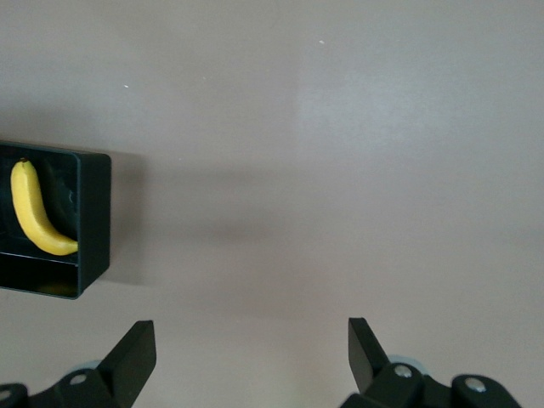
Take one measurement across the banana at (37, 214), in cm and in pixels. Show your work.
Physical size ~ 16.8 cm
Edge pixels: (12, 170), (60, 255)
Apparent size = sqrt((60 - 12)**2 + (255 - 170)**2) = 98 px
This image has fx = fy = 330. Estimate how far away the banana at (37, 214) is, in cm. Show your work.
Depth = focal length * physical size / apparent size = 330 * 16.8 / 98 = 56.6 cm
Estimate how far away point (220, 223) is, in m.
0.591
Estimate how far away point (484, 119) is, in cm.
51.6
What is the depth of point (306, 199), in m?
0.567
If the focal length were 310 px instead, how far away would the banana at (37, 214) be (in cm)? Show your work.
Depth = focal length * physical size / apparent size = 310 * 16.8 / 98 = 53.1 cm
